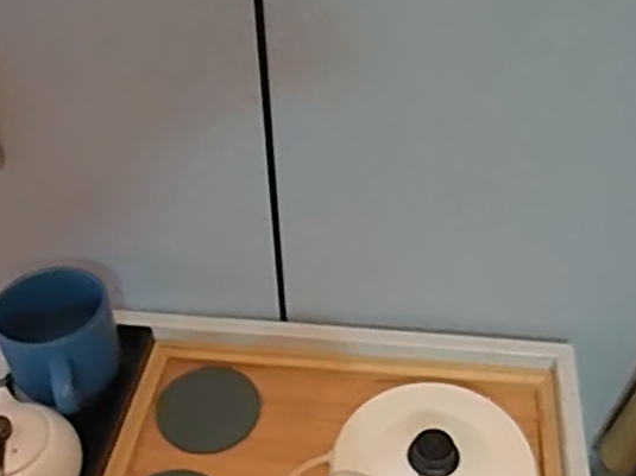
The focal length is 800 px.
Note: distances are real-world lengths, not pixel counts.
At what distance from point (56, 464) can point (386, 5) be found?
38.9 centimetres

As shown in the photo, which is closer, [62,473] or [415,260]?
[62,473]

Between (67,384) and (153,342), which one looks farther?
(153,342)

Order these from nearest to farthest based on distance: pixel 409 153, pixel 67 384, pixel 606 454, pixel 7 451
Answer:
1. pixel 7 451
2. pixel 67 384
3. pixel 409 153
4. pixel 606 454

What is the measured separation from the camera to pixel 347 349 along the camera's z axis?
0.662m

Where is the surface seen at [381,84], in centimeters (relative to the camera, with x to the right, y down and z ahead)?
(4.7, -11.3, 59.5)

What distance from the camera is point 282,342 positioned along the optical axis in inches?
26.30

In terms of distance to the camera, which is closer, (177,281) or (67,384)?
(67,384)

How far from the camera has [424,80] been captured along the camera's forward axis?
60.0 centimetres

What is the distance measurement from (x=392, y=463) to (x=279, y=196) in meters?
0.221

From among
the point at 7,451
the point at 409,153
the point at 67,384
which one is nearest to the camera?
the point at 7,451

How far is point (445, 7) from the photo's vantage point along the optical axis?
0.569 meters

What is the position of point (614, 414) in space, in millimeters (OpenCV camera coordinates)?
(261, 156, 690)

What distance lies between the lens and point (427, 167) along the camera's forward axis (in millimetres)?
642

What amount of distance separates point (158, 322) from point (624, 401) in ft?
1.329

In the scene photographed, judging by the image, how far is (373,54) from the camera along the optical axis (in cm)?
57.6

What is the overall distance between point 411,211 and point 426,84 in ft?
0.357

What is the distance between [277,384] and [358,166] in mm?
191

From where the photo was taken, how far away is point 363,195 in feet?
2.118

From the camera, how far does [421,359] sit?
0.650 meters

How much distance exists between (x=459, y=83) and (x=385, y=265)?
164 millimetres

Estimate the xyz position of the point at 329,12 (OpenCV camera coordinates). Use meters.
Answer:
(0.008, -0.152, 0.545)

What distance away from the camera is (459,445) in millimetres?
586
